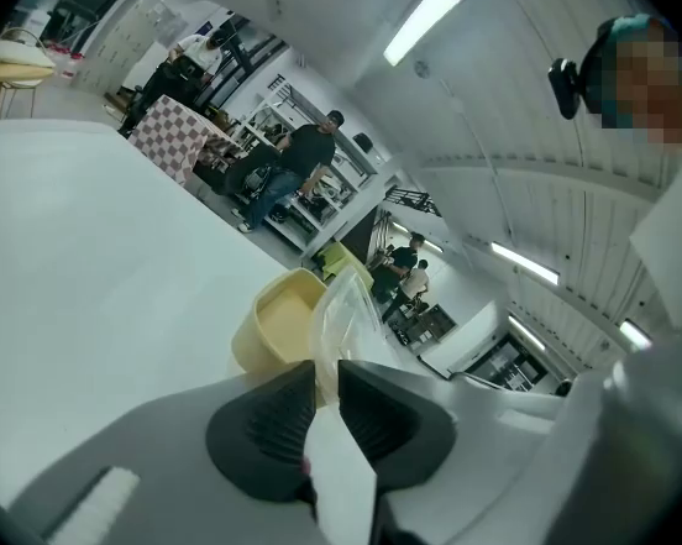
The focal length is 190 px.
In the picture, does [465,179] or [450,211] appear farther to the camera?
[450,211]

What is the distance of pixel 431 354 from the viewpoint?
4293mm

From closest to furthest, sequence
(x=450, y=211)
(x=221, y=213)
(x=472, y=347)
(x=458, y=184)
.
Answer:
(x=221, y=213) < (x=458, y=184) < (x=450, y=211) < (x=472, y=347)

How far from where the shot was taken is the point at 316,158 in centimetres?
205.3

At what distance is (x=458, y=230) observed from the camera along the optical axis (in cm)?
413.3

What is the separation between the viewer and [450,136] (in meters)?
2.20

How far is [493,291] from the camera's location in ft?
13.19

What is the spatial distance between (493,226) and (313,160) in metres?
3.46

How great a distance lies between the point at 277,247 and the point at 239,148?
1445 millimetres

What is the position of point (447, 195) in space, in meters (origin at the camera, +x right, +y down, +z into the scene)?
(2.369, -1.680, 3.663)

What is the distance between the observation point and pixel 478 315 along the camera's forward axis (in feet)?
13.31

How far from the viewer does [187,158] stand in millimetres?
1007

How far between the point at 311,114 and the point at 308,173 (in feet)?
4.58

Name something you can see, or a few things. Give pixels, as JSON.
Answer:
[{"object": "clear lid", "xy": [346, 312]}]

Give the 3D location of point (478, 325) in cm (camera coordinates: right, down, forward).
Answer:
(360.6, 138.2, 420.4)

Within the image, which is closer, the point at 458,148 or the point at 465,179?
the point at 458,148

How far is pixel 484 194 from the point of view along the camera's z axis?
8.470ft

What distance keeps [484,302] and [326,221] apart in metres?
4.28
